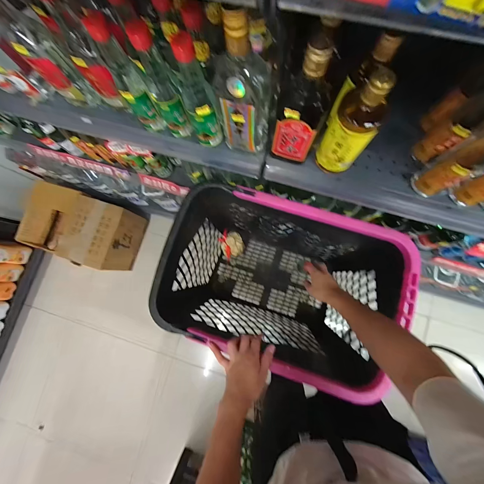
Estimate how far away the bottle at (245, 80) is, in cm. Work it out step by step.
Edges: (244, 9), (233, 149)
Real size ≈ 21.8 cm
Size in the image = √((244 − 233)² + (149 − 9)²) = 140 px
Focal length ≈ 240 px
Distance = focal length × real size / size in the image = 240 × 21.8 / 140 = 37.4 cm
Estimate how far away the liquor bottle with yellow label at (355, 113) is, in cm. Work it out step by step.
Edges: (393, 71), (320, 168)
Real size ≈ 19.3 cm
Size in the image = √((393 − 320)² + (168 − 71)²) = 121 px
Distance = focal length × real size / size in the image = 240 × 19.3 / 121 = 38.3 cm
